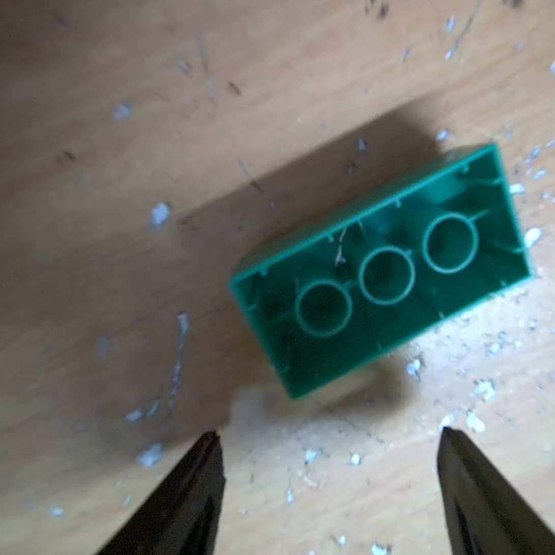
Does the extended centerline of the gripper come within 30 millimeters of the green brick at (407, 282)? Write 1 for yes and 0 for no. 0
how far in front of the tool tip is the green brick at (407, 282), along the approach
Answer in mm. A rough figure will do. 6
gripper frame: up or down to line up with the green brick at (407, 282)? up
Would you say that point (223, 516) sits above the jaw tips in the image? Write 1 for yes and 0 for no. 0
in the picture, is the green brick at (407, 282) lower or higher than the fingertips higher
